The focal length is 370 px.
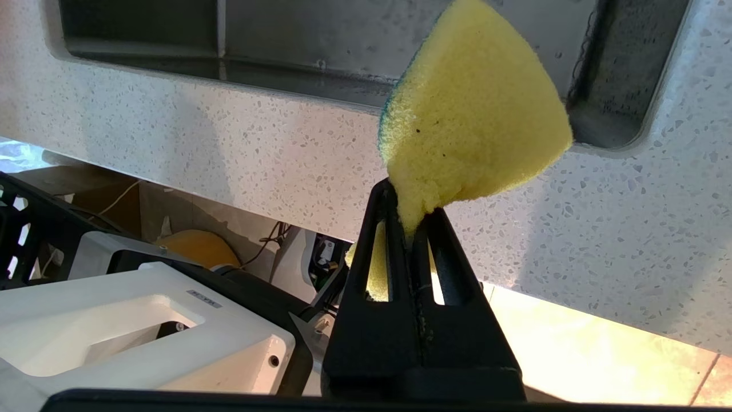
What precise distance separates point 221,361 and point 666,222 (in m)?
0.313

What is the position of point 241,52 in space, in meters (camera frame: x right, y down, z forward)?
(-0.177, -0.220, 0.525)

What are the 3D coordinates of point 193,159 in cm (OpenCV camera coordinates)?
(-15.1, -4.1, 32.2)

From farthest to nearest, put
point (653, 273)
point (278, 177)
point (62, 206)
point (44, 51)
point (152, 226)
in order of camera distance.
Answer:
point (152, 226), point (62, 206), point (44, 51), point (278, 177), point (653, 273)

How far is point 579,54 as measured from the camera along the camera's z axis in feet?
1.226

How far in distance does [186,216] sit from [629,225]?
1.674 metres

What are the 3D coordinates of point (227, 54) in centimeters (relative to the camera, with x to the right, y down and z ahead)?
(-20.0, -22.1, 53.6)

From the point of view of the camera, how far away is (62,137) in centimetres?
38.3

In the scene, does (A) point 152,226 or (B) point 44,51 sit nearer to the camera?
(B) point 44,51

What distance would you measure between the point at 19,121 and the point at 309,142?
365 mm

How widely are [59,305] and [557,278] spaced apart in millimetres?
351

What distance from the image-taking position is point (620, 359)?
3.376ft

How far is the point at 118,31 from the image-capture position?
41.3 centimetres

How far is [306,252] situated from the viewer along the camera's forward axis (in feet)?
3.726

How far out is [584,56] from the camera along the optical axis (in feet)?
1.219

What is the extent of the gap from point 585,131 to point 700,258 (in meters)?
0.106

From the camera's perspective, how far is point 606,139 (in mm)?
230

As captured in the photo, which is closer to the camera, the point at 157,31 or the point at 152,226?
the point at 157,31

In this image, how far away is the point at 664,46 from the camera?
0.200 metres

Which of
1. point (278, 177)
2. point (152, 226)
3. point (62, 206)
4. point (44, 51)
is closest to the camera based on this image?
point (278, 177)

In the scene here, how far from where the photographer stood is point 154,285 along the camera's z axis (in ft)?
1.192

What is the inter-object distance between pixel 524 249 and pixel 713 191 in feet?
0.320

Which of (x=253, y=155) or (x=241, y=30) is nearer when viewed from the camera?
(x=253, y=155)
